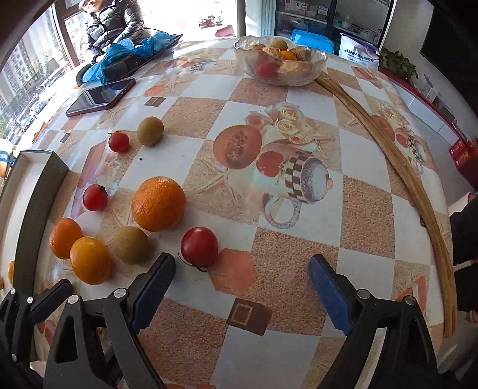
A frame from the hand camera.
The estimated width of the red fruit is 0.9 in.
The phone sits 8.0 in from the camera.
The red fruit is at a depth of 4.0 in.
